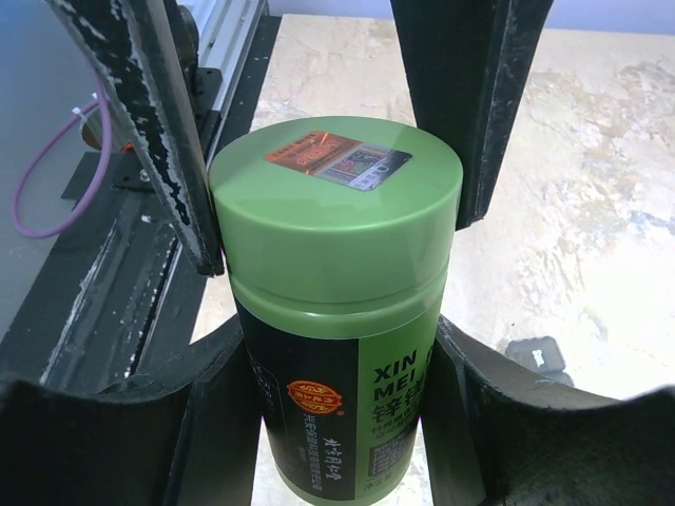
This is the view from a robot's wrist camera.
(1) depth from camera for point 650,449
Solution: Maybe 3.9 centimetres.
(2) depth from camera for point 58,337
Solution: Maybe 33.9 centimetres.
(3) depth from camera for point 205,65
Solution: Maybe 53.4 centimetres.
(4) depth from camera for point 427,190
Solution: Maybe 7.3 centimetres.
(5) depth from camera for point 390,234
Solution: Maybe 6.7 centimetres.
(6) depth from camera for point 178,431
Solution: Maybe 6.4 centimetres.
